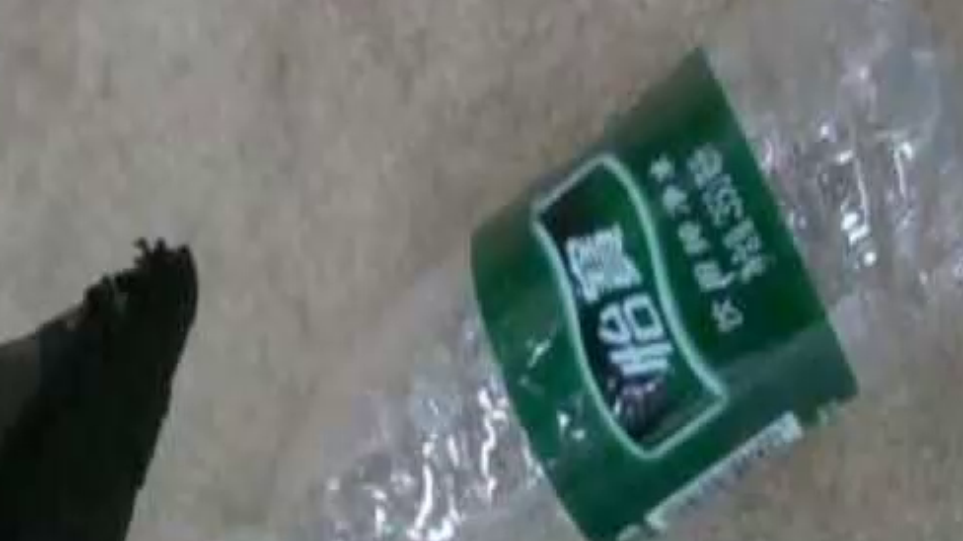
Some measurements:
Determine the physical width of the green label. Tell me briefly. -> Close to 5.5 cm.
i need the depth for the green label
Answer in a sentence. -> That's 17.4 cm.
